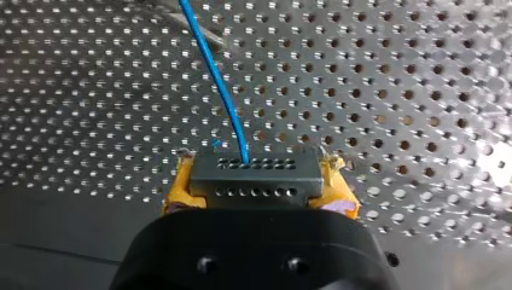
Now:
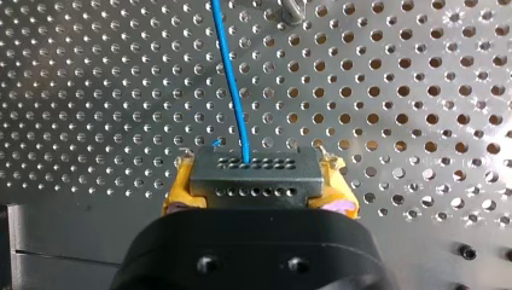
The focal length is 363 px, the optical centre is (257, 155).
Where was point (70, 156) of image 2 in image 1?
[27, 155]
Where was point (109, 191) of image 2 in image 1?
[60, 188]
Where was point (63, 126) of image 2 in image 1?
[22, 128]
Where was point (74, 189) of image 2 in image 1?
[30, 185]
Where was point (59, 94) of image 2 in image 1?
[20, 100]
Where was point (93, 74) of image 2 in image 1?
[50, 83]
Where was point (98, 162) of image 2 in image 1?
[51, 162]
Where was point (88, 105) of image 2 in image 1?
[45, 111]
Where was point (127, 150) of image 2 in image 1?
[77, 153]
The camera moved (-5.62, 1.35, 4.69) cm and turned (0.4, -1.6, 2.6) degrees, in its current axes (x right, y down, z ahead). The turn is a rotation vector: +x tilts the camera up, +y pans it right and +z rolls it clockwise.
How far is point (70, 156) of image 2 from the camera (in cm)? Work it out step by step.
Same point in image 1: (27, 155)
Lens distortion: small
With the camera's turn undone = (27, 155) rotated by (-0.4, 1.6, -2.6) degrees = (41, 168)
Shift in x = 41 - 70 = -29 px
Pixels from centre = 41 - 257 = -216 px
Depth = (focal length × move right - pixels from centre × move ahead) / shift = (363 × (-5.62) - (-216) × 4.69) / (-29) = (-2040.06 - (-1013.04)) / (-29) = -1027.02 / (-29) = 35.4 cm
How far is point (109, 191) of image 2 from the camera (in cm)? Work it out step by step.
Same point in image 1: (60, 188)
Lens distortion: small
With the camera's turn undone = (60, 188) rotated by (-0.4, 1.6, -2.6) degrees = (75, 199)
Shift in x = 75 - 109 = -34 px
Pixels from centre = 75 - 257 = -182 px
Depth = (focal length × move right - pixels from centre × move ahead) / shift = (363 × (-5.62) - (-182) × 4.69) / (-34) = (-2040.06 - (-853.58)) / (-34) = -1186.48 / (-34) = 34.9 cm
